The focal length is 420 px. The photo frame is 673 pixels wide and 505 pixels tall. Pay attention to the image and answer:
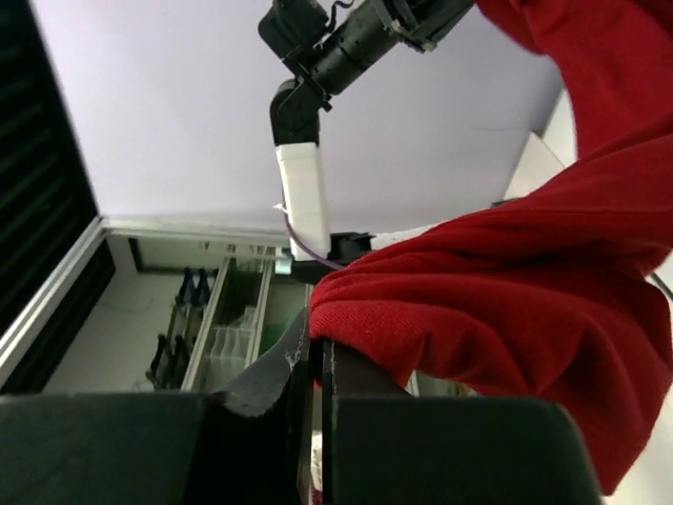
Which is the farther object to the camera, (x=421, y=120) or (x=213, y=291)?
(x=213, y=291)

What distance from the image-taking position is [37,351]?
6.195ft

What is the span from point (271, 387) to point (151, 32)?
2.603ft

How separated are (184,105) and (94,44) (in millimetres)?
168

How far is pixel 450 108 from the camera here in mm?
804

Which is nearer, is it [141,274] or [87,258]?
[87,258]

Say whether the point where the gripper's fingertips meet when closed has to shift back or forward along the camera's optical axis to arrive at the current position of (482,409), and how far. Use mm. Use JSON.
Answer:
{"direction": "back", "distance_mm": 116}

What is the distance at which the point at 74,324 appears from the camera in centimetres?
212.3

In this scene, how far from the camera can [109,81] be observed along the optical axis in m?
0.74

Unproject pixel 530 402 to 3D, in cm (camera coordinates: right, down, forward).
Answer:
(1.6, 1.2, 3.4)

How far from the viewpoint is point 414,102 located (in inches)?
31.30

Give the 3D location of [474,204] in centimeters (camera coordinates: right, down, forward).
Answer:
(31.0, -11.6, 94.5)

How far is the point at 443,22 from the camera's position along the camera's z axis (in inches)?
16.51

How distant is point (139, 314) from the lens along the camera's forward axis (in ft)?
7.57

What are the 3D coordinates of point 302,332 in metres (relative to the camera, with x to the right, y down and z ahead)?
(-0.010, 0.021, 0.111)

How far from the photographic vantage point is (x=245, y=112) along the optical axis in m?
0.78

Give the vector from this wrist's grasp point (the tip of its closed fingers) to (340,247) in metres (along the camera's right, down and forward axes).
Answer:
(0.008, -0.031, 0.485)

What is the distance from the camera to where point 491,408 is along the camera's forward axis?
3.3 centimetres

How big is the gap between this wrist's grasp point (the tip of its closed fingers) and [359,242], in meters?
0.50

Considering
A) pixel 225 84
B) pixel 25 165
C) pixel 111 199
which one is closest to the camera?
pixel 225 84

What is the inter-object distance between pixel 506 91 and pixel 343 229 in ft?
1.47

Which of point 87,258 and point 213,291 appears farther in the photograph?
point 213,291

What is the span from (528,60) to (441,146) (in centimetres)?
21.5

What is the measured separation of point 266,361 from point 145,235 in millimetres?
953

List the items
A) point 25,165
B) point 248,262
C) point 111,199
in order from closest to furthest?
point 111,199 → point 25,165 → point 248,262

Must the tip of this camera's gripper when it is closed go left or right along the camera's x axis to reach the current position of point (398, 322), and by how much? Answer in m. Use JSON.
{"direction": "right", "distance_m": 0.021}

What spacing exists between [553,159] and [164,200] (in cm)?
77.9
